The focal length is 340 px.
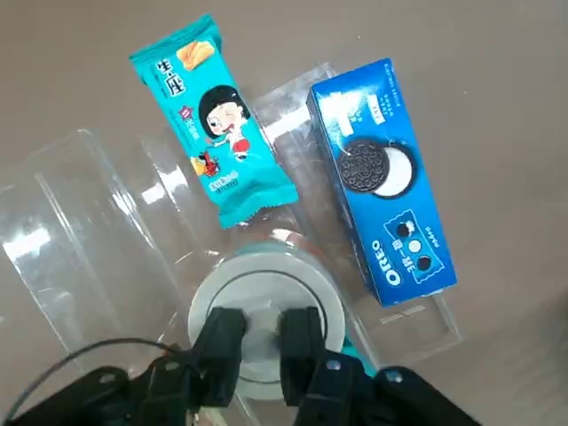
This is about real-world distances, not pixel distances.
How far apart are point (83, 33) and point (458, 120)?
363mm

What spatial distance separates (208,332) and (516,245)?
0.339 meters

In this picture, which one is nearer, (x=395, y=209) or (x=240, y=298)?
(x=240, y=298)

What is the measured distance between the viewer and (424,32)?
0.320 metres

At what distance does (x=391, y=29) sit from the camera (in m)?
0.320

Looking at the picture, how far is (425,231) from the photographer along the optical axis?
0.839 ft

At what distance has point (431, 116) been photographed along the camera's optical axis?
12.95 inches

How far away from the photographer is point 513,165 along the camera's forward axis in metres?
0.335

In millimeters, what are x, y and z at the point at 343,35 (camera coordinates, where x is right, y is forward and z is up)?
(54, 320, 170)

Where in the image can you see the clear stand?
[98, 222]

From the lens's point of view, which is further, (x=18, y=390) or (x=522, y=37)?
(x=18, y=390)

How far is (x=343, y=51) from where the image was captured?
32.1 cm

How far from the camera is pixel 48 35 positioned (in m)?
0.316

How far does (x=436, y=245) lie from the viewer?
0.257 m

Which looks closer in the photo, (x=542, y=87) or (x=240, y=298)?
(x=240, y=298)

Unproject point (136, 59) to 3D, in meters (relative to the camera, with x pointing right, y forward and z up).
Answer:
(-0.092, 0.207, 0.096)

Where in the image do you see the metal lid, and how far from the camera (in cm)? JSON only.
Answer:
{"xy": [210, 302], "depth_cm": 15.9}

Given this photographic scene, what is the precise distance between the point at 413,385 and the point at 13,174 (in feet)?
1.284

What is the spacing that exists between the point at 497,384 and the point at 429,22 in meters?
0.373
